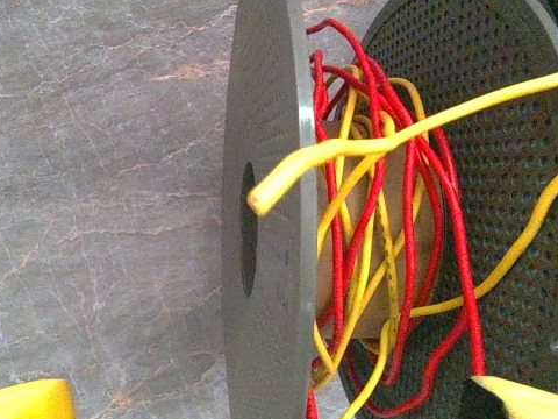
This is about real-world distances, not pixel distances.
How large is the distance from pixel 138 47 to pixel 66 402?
26.1 centimetres

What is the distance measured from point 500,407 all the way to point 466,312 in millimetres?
59

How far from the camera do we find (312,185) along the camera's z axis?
0.089m

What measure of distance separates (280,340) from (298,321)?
0.052 ft

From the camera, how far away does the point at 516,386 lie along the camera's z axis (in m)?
0.082

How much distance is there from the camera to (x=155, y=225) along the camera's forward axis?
0.908 ft

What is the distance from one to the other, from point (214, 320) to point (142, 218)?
0.250ft

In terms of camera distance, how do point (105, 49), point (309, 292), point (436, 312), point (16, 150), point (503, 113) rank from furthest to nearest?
point (105, 49)
point (16, 150)
point (436, 312)
point (503, 113)
point (309, 292)

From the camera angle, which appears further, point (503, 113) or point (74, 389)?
point (74, 389)

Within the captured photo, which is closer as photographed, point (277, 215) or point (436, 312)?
point (277, 215)

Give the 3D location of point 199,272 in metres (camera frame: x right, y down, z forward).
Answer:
(-0.049, 0.039, 0.275)

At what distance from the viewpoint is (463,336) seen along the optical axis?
0.462 ft

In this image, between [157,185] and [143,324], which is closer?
[143,324]

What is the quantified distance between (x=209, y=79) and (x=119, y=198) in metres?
0.099

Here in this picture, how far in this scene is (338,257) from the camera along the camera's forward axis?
0.450ft

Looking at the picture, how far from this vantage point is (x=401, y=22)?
0.190m

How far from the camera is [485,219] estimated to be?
0.133 meters

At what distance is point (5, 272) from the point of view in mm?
253

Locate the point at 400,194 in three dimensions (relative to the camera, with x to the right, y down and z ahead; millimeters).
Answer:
(39, -5, 149)

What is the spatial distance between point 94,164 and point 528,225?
24.1cm

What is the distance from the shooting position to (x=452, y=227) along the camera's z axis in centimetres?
14.0

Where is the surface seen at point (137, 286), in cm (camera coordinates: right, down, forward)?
(-8.4, 4.6, 26.6)

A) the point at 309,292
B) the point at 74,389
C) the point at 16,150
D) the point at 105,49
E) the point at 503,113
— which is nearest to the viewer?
the point at 309,292
